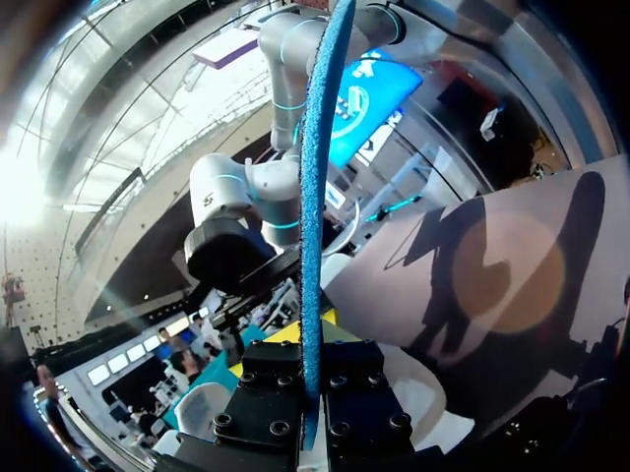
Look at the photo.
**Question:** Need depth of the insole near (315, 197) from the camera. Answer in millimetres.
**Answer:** The camera is 60 mm from the insole near (315, 197).

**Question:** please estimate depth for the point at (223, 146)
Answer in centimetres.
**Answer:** Roughly 498.5 cm.

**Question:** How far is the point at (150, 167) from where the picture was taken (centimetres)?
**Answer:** It's roughly 427.1 cm from the lens.

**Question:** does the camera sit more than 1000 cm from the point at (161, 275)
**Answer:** no

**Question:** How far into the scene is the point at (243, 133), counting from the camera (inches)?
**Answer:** The depth is 198.8 in.

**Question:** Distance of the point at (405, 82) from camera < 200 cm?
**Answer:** yes

